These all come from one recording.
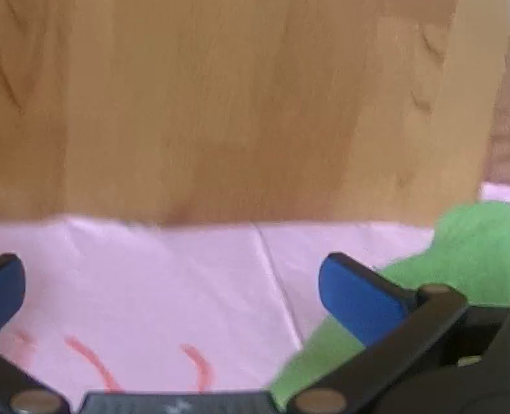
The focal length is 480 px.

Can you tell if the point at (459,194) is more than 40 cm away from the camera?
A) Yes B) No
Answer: A)
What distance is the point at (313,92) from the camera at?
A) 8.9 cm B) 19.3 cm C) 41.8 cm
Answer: C)
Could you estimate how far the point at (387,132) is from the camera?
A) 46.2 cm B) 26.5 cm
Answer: A)
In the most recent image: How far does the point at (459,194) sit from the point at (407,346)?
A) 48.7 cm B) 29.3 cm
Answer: A)
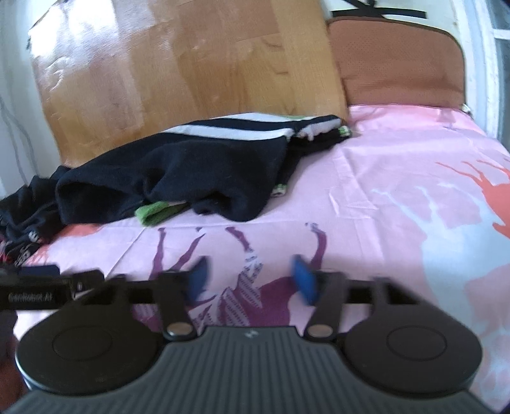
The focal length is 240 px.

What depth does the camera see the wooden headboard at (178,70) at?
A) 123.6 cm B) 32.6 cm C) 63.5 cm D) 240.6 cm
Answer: B)
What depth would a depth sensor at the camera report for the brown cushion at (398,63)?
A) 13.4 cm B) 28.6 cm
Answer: B)
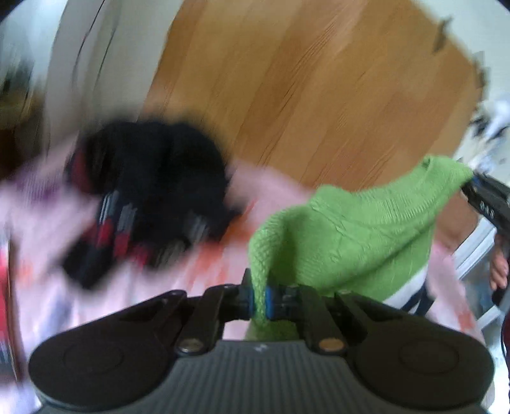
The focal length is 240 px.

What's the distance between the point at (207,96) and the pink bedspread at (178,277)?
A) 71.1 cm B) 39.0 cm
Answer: B)
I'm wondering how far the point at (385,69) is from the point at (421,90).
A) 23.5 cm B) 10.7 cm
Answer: B)
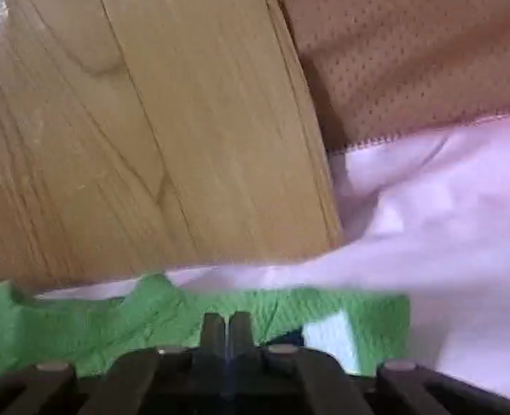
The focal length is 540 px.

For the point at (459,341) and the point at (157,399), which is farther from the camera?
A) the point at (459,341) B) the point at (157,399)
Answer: A)
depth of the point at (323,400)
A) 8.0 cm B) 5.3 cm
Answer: A)
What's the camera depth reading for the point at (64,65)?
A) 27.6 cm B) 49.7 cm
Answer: A)
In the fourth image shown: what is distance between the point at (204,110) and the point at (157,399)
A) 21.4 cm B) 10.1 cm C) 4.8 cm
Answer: A)
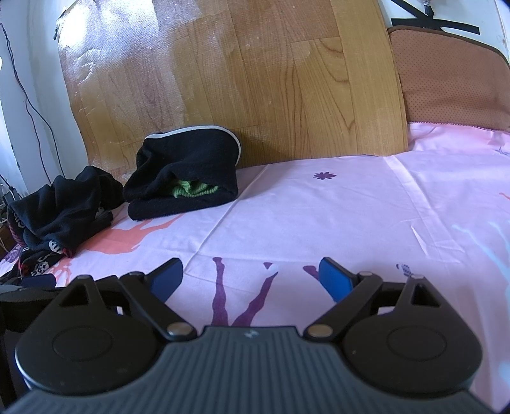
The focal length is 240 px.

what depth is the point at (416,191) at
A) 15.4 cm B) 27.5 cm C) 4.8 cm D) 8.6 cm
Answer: B)
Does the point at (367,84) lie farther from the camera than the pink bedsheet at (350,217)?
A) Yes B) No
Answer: A)
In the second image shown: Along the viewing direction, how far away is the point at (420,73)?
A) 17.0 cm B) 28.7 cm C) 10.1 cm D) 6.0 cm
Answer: B)
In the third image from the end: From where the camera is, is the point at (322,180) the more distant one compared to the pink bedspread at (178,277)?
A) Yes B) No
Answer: A)
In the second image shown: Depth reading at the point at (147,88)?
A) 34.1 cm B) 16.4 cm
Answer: A)
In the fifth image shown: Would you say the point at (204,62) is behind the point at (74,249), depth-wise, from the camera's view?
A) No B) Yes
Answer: B)
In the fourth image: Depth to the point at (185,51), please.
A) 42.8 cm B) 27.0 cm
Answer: B)
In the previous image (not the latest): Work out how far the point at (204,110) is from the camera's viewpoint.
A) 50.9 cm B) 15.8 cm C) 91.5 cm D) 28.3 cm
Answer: D)
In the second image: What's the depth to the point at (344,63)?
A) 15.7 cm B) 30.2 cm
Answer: B)
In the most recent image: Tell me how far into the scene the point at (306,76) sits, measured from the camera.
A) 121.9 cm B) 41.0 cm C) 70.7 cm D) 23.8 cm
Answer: B)
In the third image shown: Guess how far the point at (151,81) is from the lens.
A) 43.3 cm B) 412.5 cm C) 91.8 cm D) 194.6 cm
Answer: A)
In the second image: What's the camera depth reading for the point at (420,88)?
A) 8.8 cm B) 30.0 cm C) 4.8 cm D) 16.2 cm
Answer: B)
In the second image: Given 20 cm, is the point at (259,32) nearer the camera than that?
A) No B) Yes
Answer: A)
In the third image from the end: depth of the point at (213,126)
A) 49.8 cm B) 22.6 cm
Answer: A)
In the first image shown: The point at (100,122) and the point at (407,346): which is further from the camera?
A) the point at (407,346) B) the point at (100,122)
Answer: B)
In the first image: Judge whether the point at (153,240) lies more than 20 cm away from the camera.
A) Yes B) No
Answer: A)
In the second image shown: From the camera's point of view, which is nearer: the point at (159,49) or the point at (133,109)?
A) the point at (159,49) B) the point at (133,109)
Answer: A)
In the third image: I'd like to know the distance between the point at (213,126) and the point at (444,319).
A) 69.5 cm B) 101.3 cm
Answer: A)
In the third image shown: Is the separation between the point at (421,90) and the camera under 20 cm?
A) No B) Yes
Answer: A)
